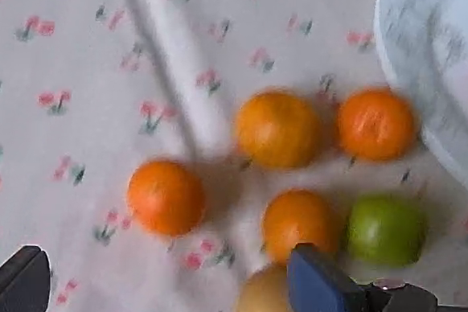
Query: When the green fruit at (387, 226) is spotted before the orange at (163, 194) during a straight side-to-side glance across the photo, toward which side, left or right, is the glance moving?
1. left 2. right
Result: 1
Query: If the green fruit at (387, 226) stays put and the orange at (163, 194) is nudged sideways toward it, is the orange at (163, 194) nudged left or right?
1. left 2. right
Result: 2
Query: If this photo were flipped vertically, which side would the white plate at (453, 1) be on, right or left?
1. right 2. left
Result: 1
